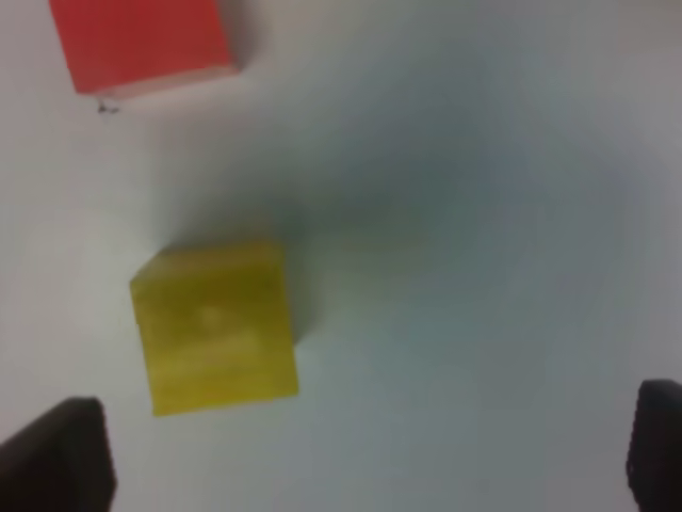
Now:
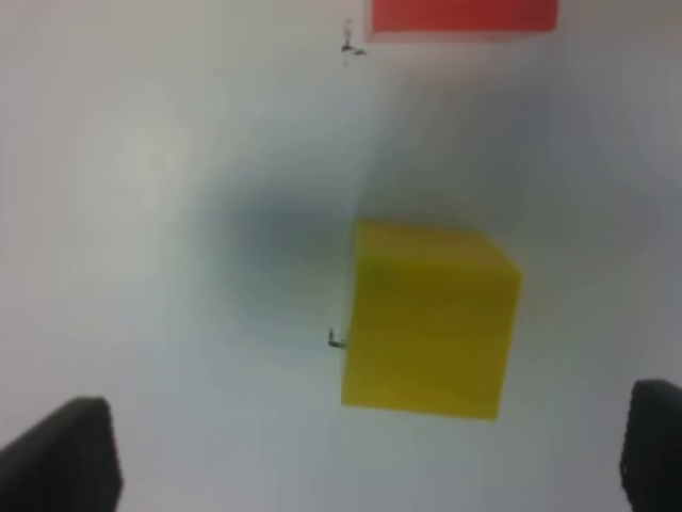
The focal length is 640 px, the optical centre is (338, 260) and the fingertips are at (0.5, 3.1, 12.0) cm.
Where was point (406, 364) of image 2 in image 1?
[202, 368]
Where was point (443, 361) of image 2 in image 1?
[235, 356]
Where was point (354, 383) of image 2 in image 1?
[161, 396]
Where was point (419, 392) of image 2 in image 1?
[221, 388]
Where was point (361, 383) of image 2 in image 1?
[168, 394]
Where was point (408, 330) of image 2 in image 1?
[195, 339]
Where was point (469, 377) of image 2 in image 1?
[262, 363]
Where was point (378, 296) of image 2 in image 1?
[162, 315]
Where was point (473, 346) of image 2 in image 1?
[257, 336]
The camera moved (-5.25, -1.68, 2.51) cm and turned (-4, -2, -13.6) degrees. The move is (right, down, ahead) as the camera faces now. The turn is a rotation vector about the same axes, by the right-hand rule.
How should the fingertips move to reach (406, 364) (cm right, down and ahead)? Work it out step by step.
In image 1: (202, 368)
Lens distortion: small
Without the rotation = (202, 368) rotated by (4, 2, 13.6) degrees = (210, 291)
Parallax in x = 210 − 406 = -196 px
Pixels from centre = 210 − 338 = -128 px
Depth = (focal length × move right − pixels from centre × move ahead) / parallax = (640 × (-5.25) − (-128) × 2.51) / (-196) = (-3360 − (-321.28)) / (-196) = -3038.72 / (-196) = 15.5 cm
Right of the camera = (x − centre x) × depth / focal length = (406 − 338) × 15.5 / 640 = 1.6 cm
Down from the camera = (y − centre y) × depth / focal length = (364 − 260) × 15.5 / 640 = 2.5 cm
Offset = (right, down, depth) − fingertips = (1.6, 2.5, 15.5) − (0.5, 3.1, 12.0) = (1.1, -0.6, 3.5) cm
Would the fingertips close on that exact spot? no
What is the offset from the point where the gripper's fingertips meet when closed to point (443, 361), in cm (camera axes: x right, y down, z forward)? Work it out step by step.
In image 1: (235, 356)
Lens distortion: small
Without the rotation = (235, 356) rotated by (4, 2, 13.6) degrees = (244, 287)
Parallax in x = 244 − 443 = -199 px
Pixels from centre = 244 − 338 = -94 px
Depth = (focal length × move right − pixels from centre × move ahead) / parallax = (640 × (-5.25) − (-94) × 2.51) / (-199) = (-3360 − (-235.94)) / (-199) = -3124.06 / (-199) = 15.7 cm
Right of the camera = (x − centre x) × depth / focal length = (443 − 338) × 15.7 / 640 = 2.6 cm
Down from the camera = (y − centre y) × depth / focal length = (361 − 260) × 15.7 / 640 = 2.5 cm
Offset = (right, down, depth) − fingertips = (2.6, 2.5, 15.7) − (0.5, 3.1, 12.0) = (2.1, -0.6, 3.7) cm
Would the fingertips close on that exact spot? no
